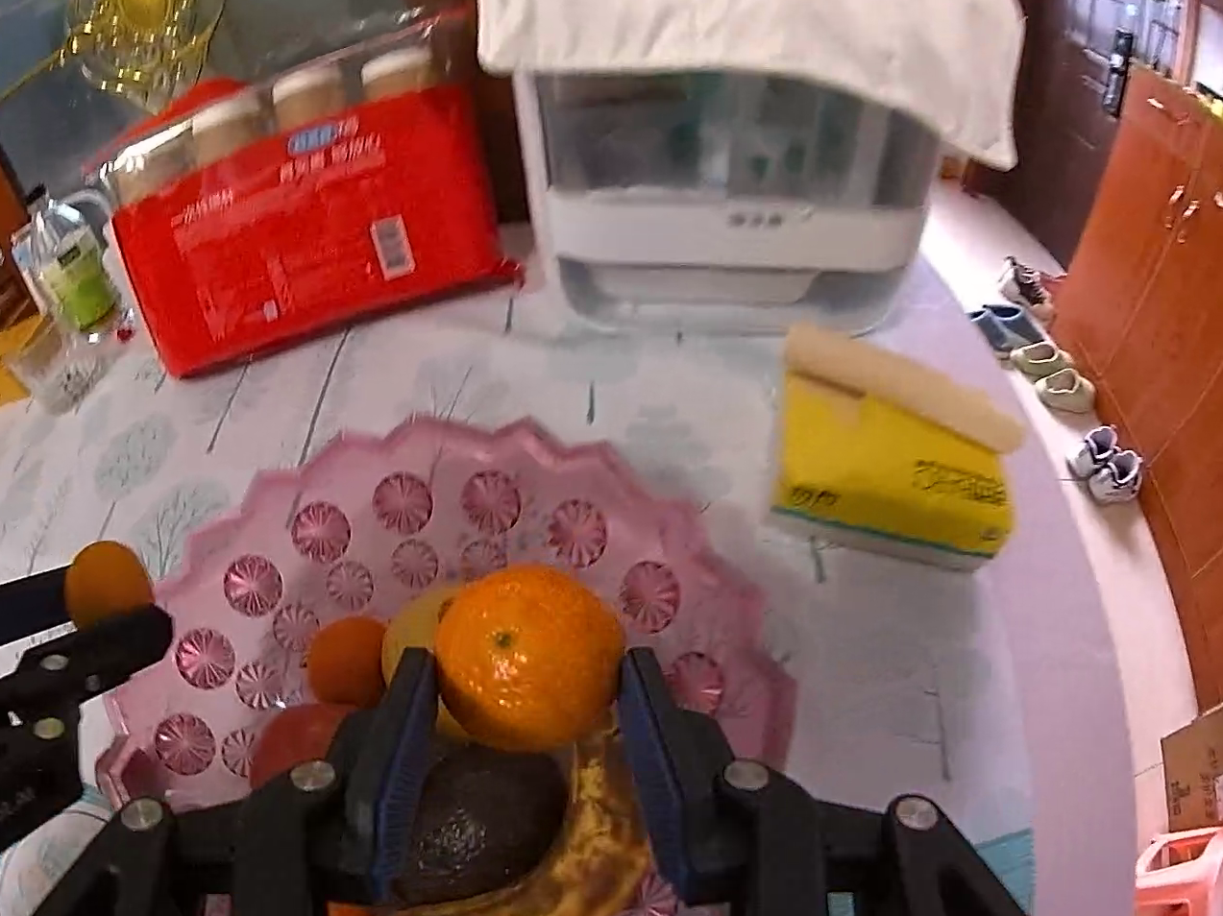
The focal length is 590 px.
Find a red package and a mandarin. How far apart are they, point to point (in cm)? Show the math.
Red package: at (324, 232), depth ~ 36.3 cm
Mandarin: at (529, 654), depth ~ 10.9 cm
Offset in the image plane ~ 26.5 cm
Depth offset = 36.3 - 10.9 = 25.4 cm
Straight-line distance = sqrt(offset in the image plane**2 + depth offset**2) = sqrt(26.5**2 + 25.4**2) = 36.7 cm
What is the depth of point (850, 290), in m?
0.33
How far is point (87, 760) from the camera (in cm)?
25.5
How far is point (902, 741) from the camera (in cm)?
21.9
